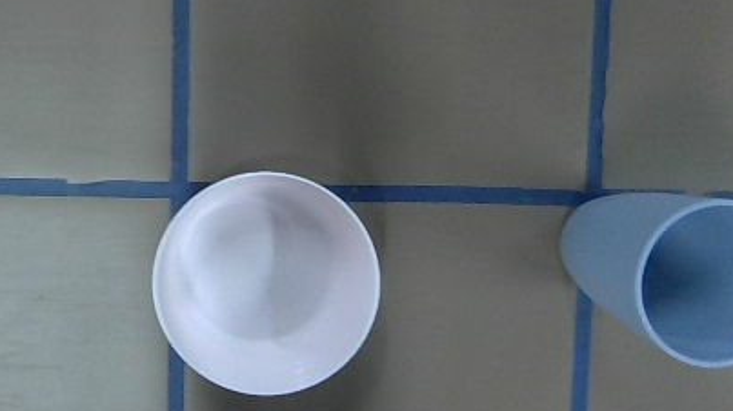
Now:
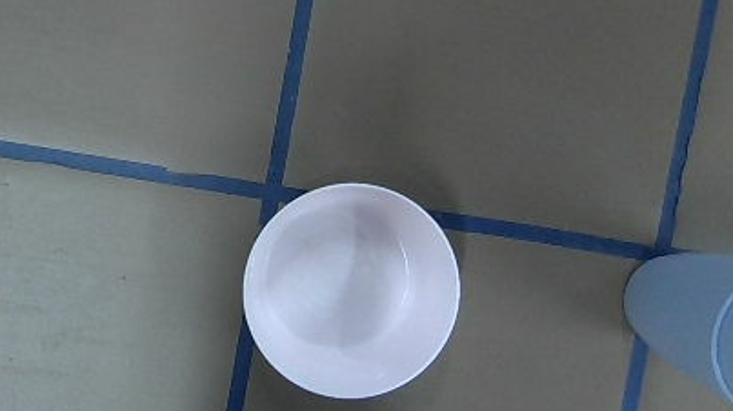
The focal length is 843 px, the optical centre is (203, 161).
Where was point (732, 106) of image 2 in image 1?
[649, 31]
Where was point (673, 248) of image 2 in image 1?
[604, 189]
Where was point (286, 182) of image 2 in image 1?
[192, 177]
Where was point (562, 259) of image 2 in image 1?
[491, 215]
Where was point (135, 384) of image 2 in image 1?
[68, 404]
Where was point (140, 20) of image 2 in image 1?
[15, 32]
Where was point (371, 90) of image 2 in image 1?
[266, 69]
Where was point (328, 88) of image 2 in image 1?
[221, 74]
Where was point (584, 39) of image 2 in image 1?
out of view
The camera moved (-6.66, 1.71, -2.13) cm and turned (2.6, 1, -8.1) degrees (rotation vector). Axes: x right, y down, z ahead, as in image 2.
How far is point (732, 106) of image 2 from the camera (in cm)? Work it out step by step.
Match in image 1: (649, 31)
Lens distortion: small
Without the rotation = (649, 31) rotated by (-2.6, -1, 8.1) degrees = (639, 133)
Disparity in x = 639 − 732 = -93 px
Pixels from centre = 639 − 203 = 436 px
Depth = (focal length × move right − pixels from centre × move ahead) ÷ disparity = (843 × (-6.66) − 436 × (-2.13)) ÷ (-93) = (-5614.38 − (-928.68)) ÷ (-93) = -4685.7 ÷ (-93) = 50.4 cm
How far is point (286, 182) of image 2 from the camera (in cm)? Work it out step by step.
Match in image 1: (192, 177)
Lens distortion: small
Without the rotation = (192, 177) rotated by (-2.6, -1, 8.1) degrees = (172, 212)
Disparity in x = 172 − 286 = -114 px
Pixels from centre = 172 − 203 = -31 px
Depth = (focal length × move right − pixels from centre × move ahead) ÷ disparity = (843 × (-6.66) − (-31) × (-2.13)) ÷ (-114) = (-5614.38 − 66.03) ÷ (-114) = -5680.41 ÷ (-114) = 49.8 cm
